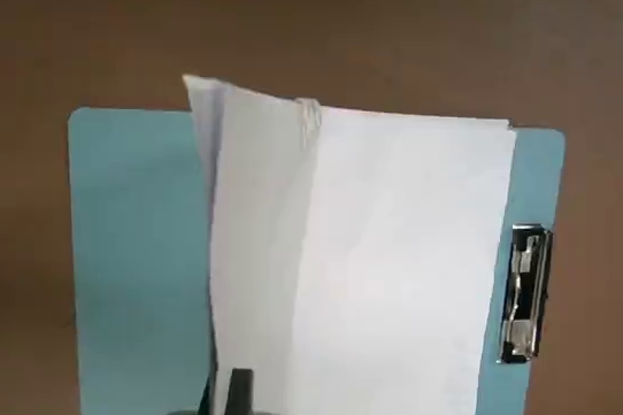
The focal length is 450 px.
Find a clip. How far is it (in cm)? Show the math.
Position in the image: (525, 296)
Endpoints: (517, 364), (533, 223)
Apparent size = sqrt((533 - 517)^2 + (364 - 223)^2) = 142 px
True size: about 9.9 cm
Distance from the camera = focal length * true size / apparent size = 450 * 9.9 / 142 = 31.4 cm
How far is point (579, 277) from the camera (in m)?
0.309
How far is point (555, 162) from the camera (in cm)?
29.0
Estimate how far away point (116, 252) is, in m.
0.263
